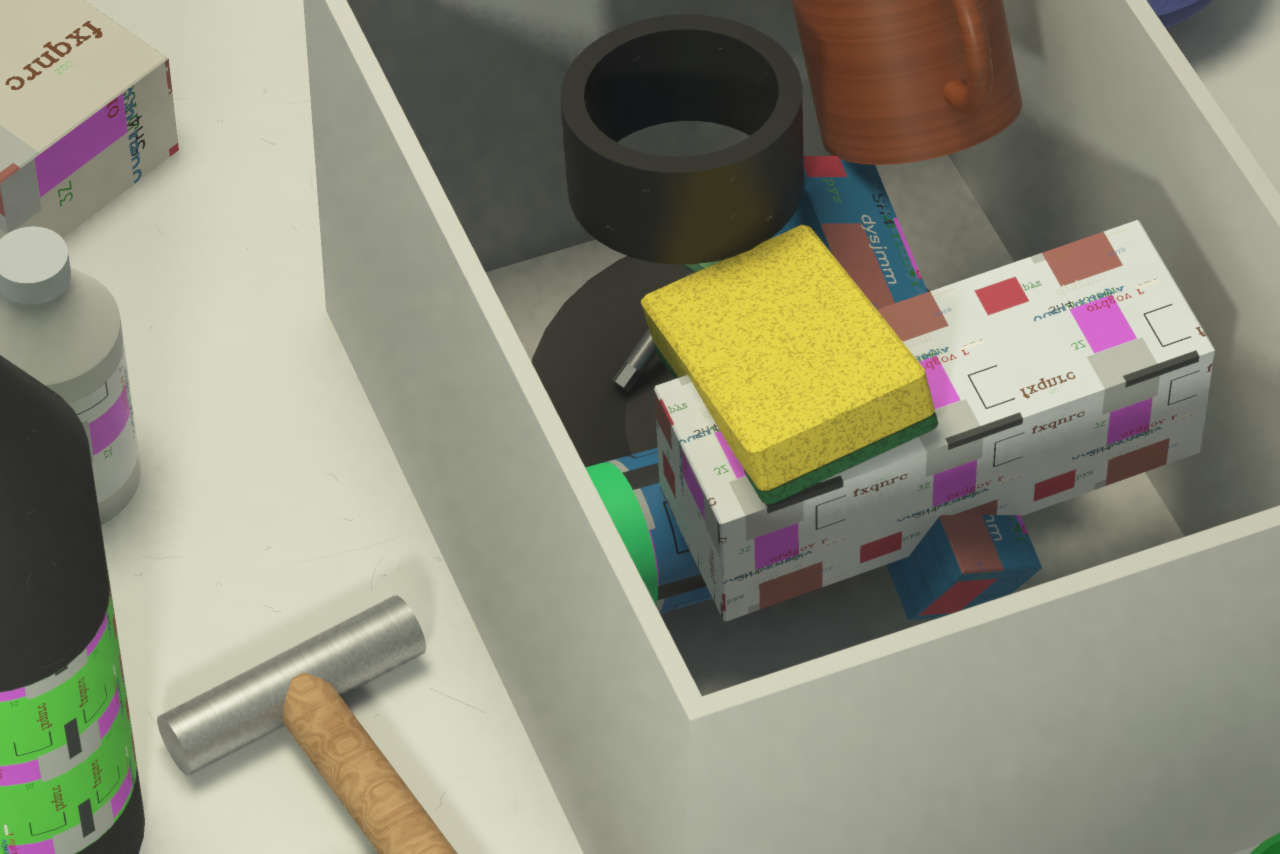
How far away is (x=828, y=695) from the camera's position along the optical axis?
1.380m

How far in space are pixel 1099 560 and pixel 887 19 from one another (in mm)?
255

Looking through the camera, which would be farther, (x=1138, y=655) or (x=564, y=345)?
(x=564, y=345)

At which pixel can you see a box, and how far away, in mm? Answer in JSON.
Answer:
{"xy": [1008, 437], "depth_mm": 1520}

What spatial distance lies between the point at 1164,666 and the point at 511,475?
0.832 ft

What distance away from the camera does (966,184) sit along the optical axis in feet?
5.927

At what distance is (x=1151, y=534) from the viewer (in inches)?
66.26

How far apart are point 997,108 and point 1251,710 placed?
0.270m

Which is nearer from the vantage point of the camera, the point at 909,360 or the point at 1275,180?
the point at 909,360

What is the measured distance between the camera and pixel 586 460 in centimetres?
168.8

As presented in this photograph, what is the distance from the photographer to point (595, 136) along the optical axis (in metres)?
1.544

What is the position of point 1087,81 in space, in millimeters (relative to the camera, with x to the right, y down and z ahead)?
(183, -141, 1637)

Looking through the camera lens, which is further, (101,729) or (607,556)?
(101,729)

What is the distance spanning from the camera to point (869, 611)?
1656 millimetres

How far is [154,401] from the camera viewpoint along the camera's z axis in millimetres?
1725

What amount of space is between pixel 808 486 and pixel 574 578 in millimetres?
100

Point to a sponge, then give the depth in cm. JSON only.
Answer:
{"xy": [791, 363], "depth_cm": 150.7}

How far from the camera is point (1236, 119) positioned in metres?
1.839

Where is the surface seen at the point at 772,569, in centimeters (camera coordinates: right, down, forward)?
(5.1, 5.4, 153.1)
